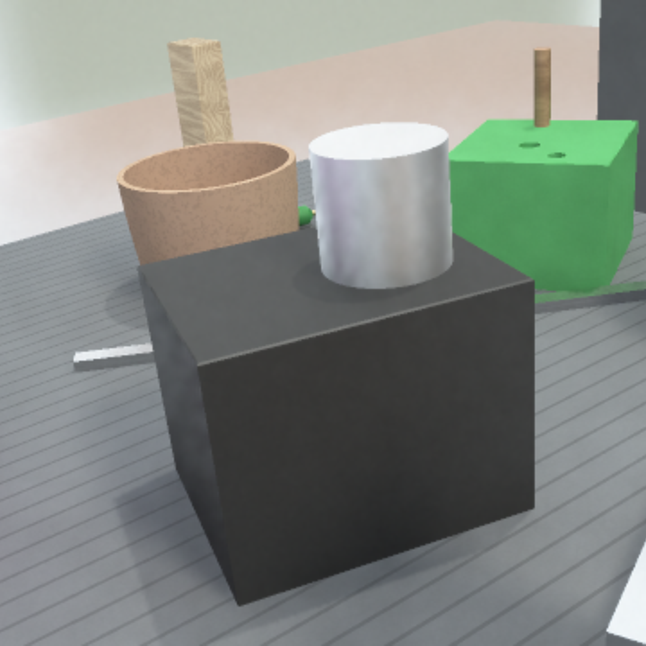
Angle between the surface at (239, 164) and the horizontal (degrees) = 87°
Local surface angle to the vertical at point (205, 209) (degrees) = 3°
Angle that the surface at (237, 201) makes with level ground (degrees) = 87°
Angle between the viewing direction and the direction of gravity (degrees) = 65°
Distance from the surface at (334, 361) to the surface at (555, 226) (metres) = 0.193 m
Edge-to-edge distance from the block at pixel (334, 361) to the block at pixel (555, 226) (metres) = 0.101 m
